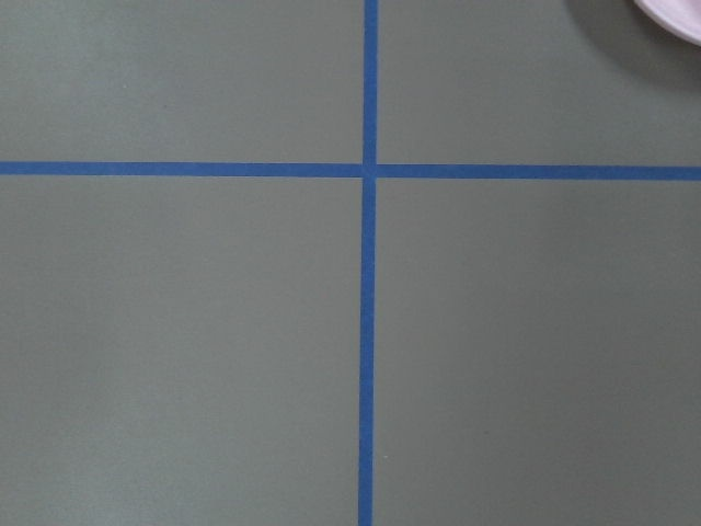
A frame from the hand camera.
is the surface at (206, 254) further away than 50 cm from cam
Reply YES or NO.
NO
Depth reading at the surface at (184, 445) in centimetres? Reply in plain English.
Its depth is about 36.9 cm.
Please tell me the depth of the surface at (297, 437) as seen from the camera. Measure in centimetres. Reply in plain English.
Maybe 36.5 cm.
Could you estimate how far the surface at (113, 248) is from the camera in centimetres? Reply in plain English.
The depth is 37.6 cm.
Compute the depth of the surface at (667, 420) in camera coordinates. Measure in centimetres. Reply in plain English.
Looks like 35.1 cm.
